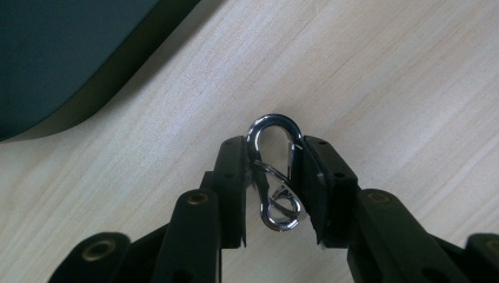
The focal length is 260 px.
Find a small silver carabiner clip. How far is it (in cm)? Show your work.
Location: (283, 223)
Edges: (274, 114), (274, 229)
Size in the image = 229 - 114 = 115 px
Actual size ~ 4.4 cm
Depth = focal length * actual size / size in the image = 260 * 4.4 / 115 = 9.9 cm
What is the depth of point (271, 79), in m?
0.121
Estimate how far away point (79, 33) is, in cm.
11.7
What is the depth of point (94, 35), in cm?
11.7
